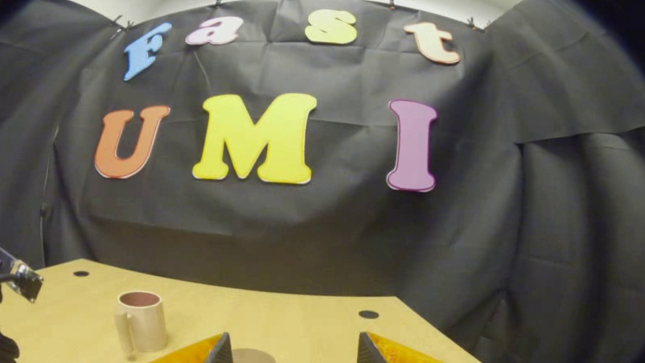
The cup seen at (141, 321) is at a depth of 26 cm.
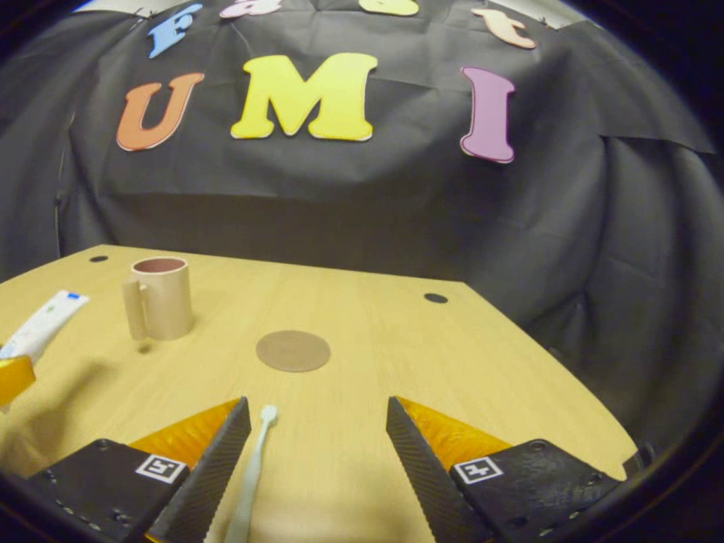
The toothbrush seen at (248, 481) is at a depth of 13 cm.
